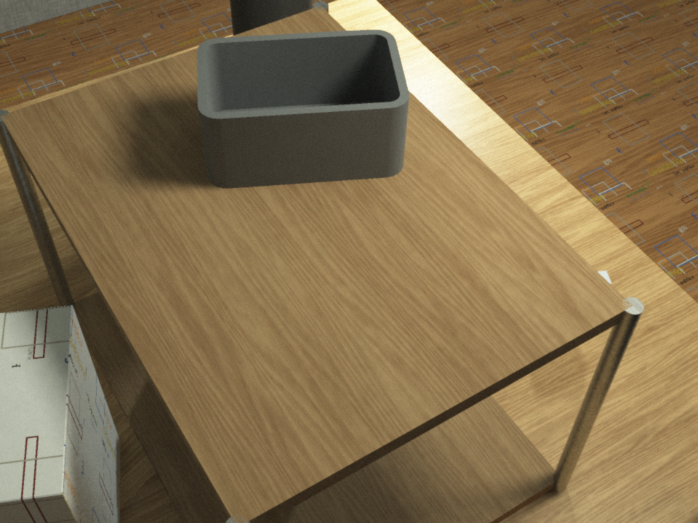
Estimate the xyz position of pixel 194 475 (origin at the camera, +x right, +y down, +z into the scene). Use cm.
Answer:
(-13.7, 19.0, 80.6)

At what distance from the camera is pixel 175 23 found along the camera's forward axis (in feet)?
7.863

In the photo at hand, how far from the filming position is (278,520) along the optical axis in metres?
0.780

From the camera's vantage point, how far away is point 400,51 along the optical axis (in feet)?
4.061

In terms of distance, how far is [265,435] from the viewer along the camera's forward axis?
0.550m

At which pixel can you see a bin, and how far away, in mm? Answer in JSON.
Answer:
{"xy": [302, 131], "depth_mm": 652}

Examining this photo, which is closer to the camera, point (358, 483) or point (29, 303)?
point (358, 483)

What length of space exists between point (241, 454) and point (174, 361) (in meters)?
0.082

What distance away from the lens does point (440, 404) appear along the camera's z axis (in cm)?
56.6

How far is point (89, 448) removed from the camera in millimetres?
687

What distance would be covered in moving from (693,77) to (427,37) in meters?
0.680

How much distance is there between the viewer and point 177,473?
2.645 feet

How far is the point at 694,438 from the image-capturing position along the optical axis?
0.855 meters

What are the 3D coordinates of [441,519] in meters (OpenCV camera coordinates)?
(0.080, 0.222, 0.783)

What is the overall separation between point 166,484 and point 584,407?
1.201 feet

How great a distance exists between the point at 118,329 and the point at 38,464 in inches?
12.58

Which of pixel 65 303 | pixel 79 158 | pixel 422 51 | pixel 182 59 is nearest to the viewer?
pixel 79 158

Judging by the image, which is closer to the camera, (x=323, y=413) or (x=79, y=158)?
(x=323, y=413)
